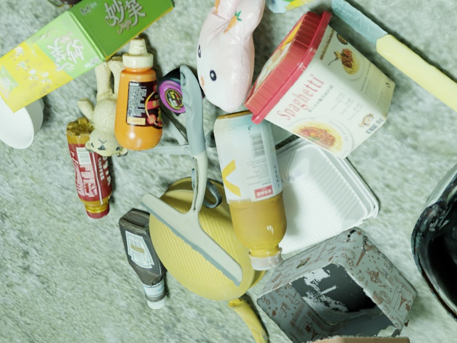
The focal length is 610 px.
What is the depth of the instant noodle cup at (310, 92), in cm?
65.2
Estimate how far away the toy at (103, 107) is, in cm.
87.5
